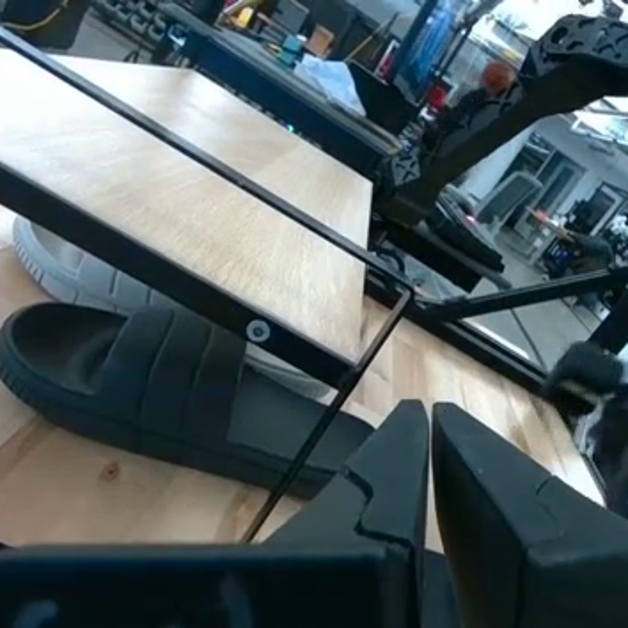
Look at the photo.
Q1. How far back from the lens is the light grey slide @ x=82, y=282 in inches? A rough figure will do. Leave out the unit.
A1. 12

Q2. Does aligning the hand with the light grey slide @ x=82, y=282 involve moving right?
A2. no

